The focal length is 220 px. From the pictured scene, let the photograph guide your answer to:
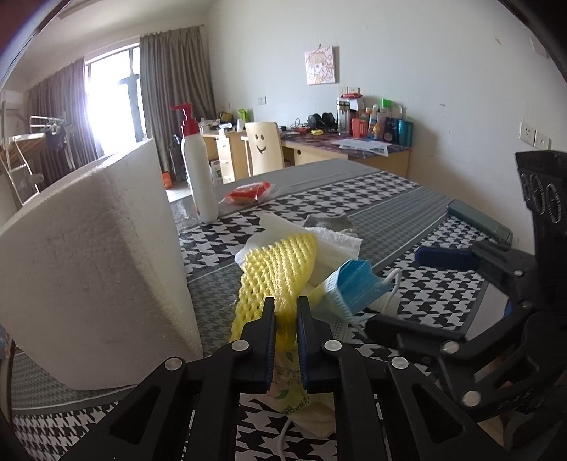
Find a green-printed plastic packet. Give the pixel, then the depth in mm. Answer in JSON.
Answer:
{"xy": [289, 376], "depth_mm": 114}

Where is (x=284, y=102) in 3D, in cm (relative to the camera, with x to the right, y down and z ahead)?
(-1.0, -131.8, 168.3)

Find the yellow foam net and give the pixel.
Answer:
(276, 270)

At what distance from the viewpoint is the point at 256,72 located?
1777 mm

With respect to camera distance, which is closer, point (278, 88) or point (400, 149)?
point (400, 149)

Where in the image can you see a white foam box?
(92, 262)

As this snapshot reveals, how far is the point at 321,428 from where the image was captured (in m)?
0.101

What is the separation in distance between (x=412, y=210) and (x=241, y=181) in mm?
385

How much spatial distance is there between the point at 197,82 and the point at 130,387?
3.981 m

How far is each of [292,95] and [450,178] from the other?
141.8 cm

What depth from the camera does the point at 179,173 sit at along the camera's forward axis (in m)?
2.868

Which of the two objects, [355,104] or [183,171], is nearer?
[355,104]

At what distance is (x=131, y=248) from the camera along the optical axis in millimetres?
84

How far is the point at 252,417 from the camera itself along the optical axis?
0.120 m

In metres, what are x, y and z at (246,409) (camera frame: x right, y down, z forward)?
(-0.028, 0.118, 0.125)

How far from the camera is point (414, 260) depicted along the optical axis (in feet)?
0.802

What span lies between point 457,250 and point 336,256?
0.386 ft

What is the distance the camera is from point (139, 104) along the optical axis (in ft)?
7.778

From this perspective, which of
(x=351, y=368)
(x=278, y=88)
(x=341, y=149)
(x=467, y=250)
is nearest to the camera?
(x=351, y=368)

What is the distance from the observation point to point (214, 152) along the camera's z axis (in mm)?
2334
